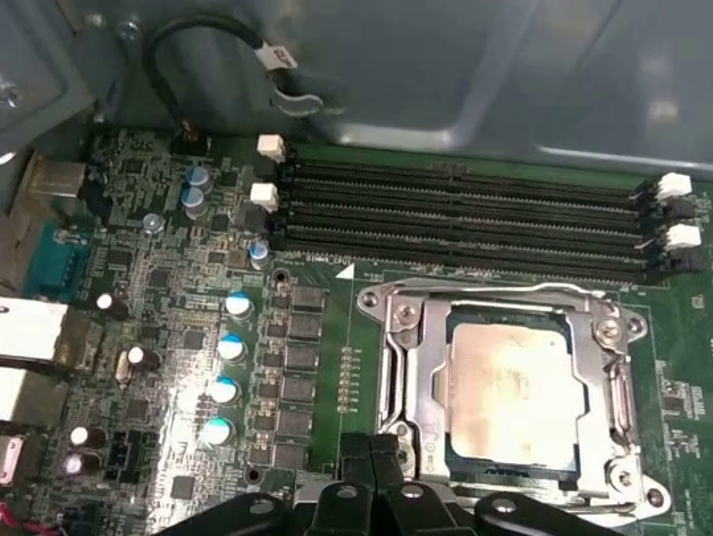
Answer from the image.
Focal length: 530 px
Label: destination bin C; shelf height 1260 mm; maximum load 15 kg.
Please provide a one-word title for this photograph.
Electronics
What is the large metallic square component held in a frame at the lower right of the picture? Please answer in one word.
Processor
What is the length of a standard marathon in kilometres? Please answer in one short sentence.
A standard marathon is 42.195 kilometres long.
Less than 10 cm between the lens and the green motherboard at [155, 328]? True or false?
false
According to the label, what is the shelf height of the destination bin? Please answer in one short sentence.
The shelf height is 1260 mm.
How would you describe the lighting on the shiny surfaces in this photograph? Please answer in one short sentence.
Bright light produces strong glare and reflections on the shiny surfaces.
